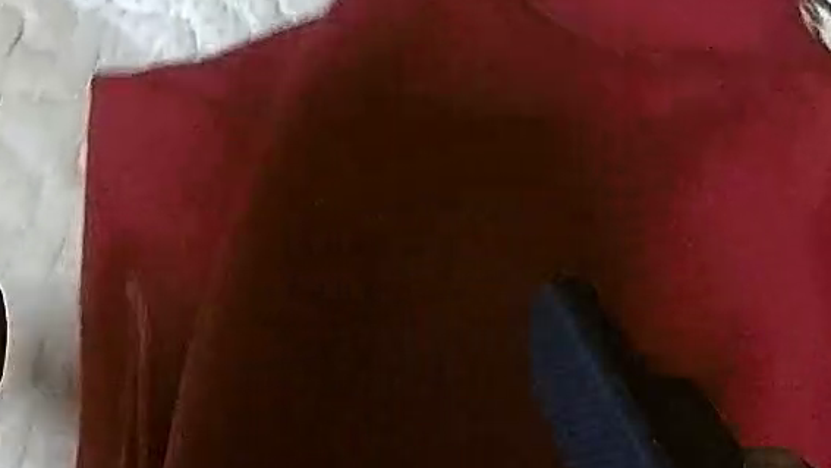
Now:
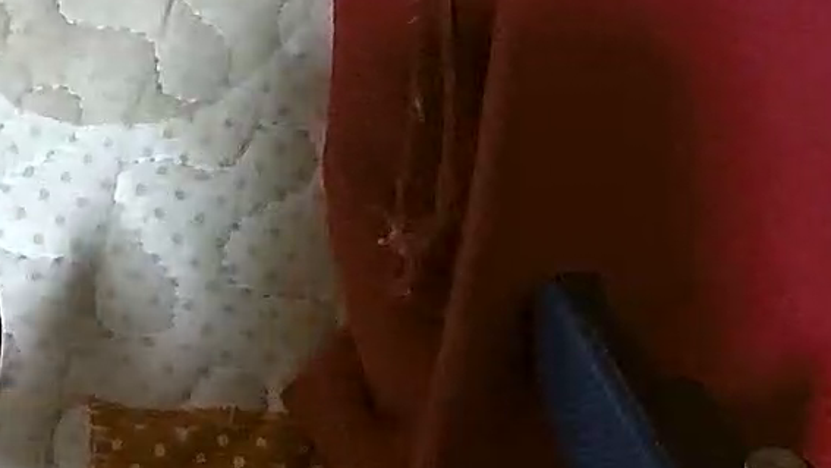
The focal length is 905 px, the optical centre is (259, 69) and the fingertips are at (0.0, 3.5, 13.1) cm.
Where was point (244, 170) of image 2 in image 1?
out of view
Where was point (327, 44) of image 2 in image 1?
[77, 377]
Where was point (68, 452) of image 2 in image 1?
out of view
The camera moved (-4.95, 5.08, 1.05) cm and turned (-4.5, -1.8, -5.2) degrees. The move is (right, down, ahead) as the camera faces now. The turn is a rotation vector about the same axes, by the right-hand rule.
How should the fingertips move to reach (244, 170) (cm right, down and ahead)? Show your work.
Match in image 1: out of view, so can't triangulate
Depth by eye ≈ 16.7 cm
Right of the camera = (x − centre x) × depth / focal length = (244 − 259) × 16.7 / 905 = -0.3 cm
Down from the camera = (y − centre y) × depth / focal length = (170 − 69) × 16.7 / 905 = 1.9 cm
Offset = (right, down, depth) − fingertips = (-0.3, 1.9, 16.7) − (0.0, 3.5, 13.1) = (-0.3, -1.6, 3.6) cm
Would closing now pinch that exact spot? no
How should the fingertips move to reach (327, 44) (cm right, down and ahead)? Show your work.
Match in image 1: (77, 377)
Lens distortion: large, but it mostly cancels out here
Without the rotation = (77, 377) rotated by (4.5, 1.8, 5.2) degrees = (87, 282)
Disparity in x = 87 − 327 = -240 px
Pixels from centre = 87 − 259 = -172 px
Depth = (focal length × move right − pixels from centre × move ahead) / disparity = (905 × (-4.95) − (-172) × 1.05) / (-240) = (-4479.75 − (-180.6)) / (-240) = -4299.15 / (-240) = 17.9 cm
Right of the camera = (x − centre x) × depth / focal length = (327 − 259) × 17.9 / 905 = 1.3 cm
Down from the camera = (y − centre y) × depth / focal length = (44 − 69) × 17.9 / 905 = -0.5 cm
Offset = (right, down, depth) − fingertips = (1.3, -0.5, 17.9) − (0.0, 3.5, 13.1) = (1.3, -4.0, 4.8) cm
Would closing now pinch that exact spot? no
